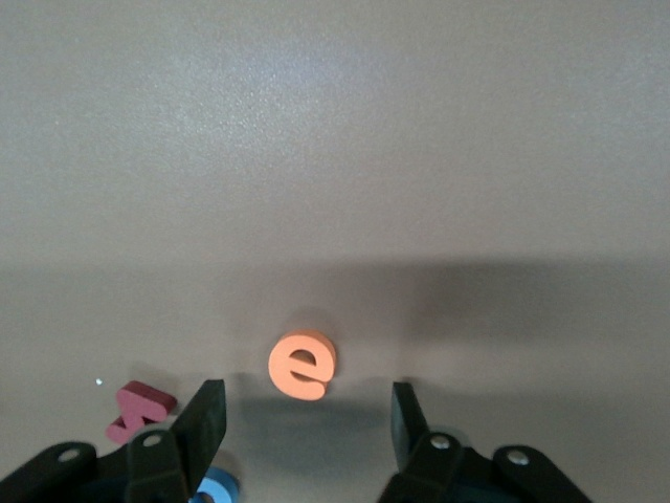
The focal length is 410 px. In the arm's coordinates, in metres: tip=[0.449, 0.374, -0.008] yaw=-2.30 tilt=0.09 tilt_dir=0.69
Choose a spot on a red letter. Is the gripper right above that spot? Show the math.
Red letter: pixel (139, 410)
Going straight down, the gripper lands at: (311, 399)
Error right in the image ≈ -0.069 m
Error up in the image ≈ -0.003 m
Image right, in the arm's axes = (cos(yaw), sin(yaw)) = (cos(-2.30), sin(-2.30)) = (-0.666, -0.746)
Image up, in the arm's axes = (-sin(yaw), cos(yaw)) = (0.746, -0.666)
Move = error right · image right + error up · image up = -0.069 · (-0.666, -0.746) + (-0.003) · (0.746, -0.666) = (0.044, 0.053) m
Target = tip + move = (0.449, 0.374) + (0.044, 0.053) = (0.493, 0.427) m
Length of the move = √(0.044² + 0.053²) = 0.069 m
Lined up (within 0.02 m)? 0.069 ≥ 0.02, so no
